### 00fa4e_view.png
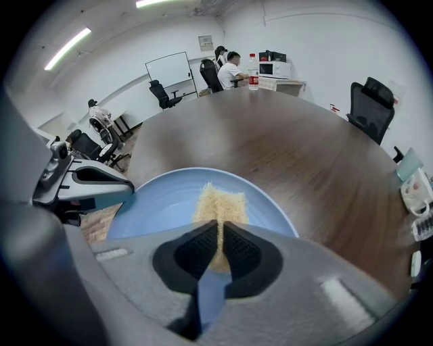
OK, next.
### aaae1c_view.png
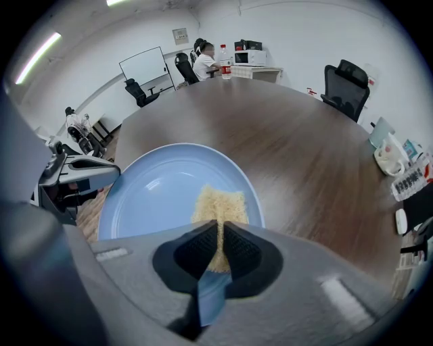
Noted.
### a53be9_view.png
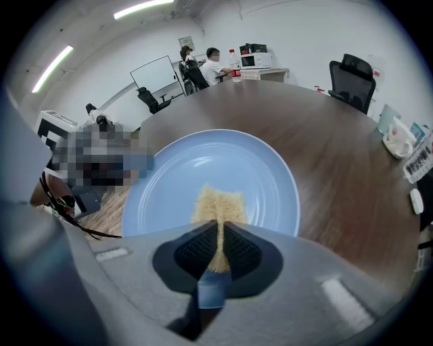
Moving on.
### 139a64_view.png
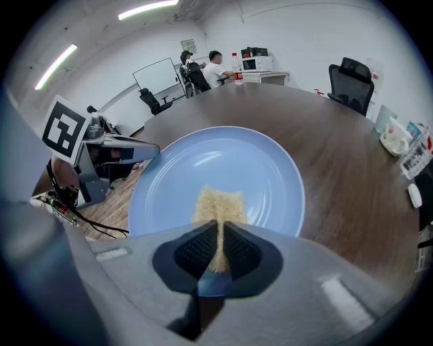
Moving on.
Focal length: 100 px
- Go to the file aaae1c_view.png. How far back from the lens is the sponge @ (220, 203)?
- 0.124 metres
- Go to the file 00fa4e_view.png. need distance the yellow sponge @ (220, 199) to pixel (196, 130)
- 0.237 metres
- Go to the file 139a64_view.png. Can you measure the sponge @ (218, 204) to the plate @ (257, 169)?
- 0.082 metres
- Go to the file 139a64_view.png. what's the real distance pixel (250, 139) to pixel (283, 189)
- 0.104 metres
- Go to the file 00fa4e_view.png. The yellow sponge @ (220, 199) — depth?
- 0.121 metres
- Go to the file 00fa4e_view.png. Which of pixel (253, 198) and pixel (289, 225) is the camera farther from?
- pixel (253, 198)
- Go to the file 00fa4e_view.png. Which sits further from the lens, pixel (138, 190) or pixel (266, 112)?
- pixel (266, 112)
